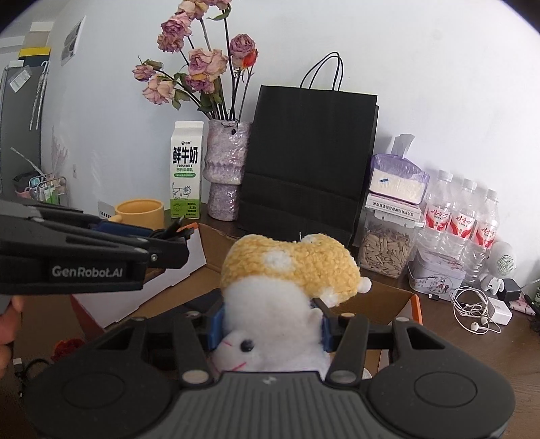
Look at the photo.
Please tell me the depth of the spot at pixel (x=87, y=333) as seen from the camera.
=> Around 19.9 cm
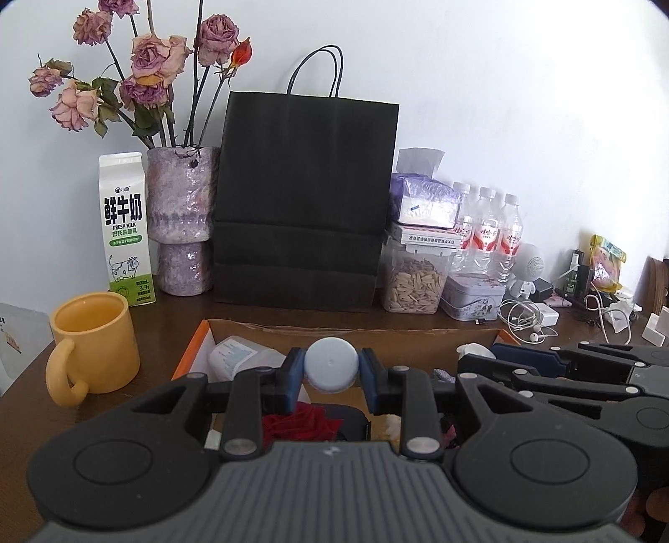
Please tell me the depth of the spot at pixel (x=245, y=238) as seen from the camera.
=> Around 44.7 cm
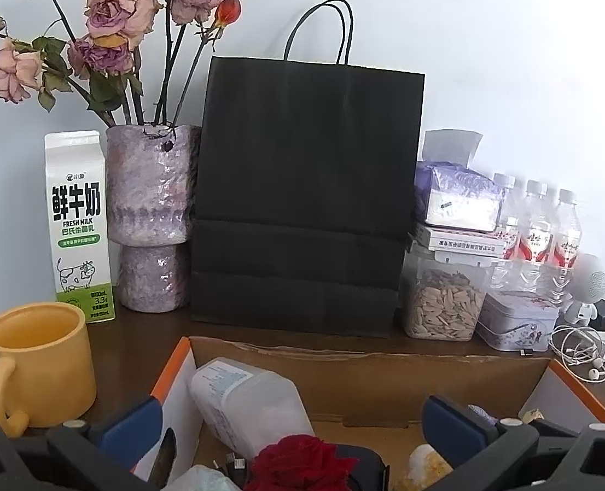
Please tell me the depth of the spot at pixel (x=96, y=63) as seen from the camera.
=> Around 35.3 cm
